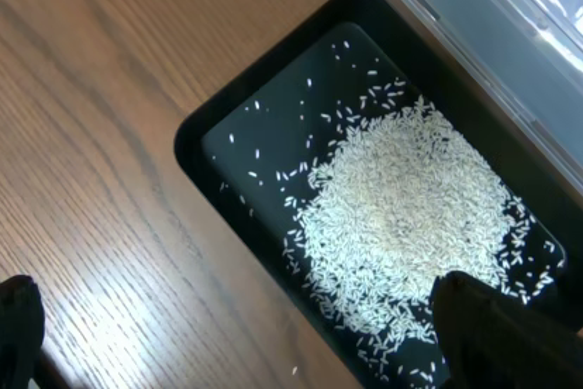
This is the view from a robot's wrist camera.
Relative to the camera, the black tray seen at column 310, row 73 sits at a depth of 35.5 cm.
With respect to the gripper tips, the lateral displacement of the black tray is 5.9 cm right.
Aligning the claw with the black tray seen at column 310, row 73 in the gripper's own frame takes 5.9 cm right and 4.1 cm down.
